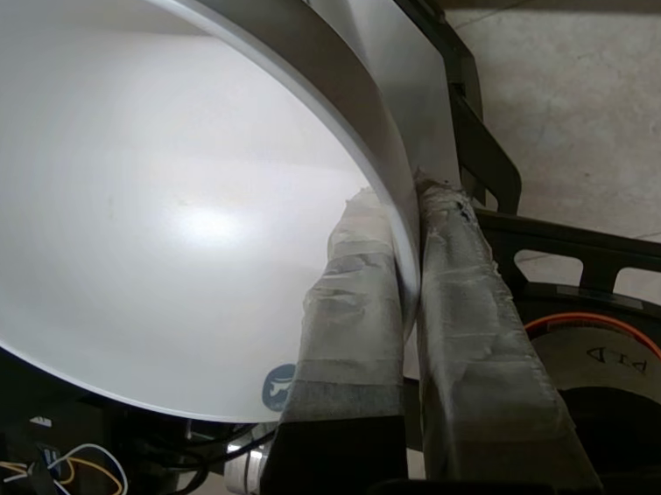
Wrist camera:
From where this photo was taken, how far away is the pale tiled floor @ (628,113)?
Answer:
approximately 63.8 cm
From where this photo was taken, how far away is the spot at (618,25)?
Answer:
approximately 59.3 cm
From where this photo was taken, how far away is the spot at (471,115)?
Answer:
approximately 48.8 cm
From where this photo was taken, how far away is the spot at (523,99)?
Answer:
approximately 67.1 cm
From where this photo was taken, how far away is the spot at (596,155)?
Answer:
approximately 67.9 cm
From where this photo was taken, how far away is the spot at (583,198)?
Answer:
approximately 71.6 cm
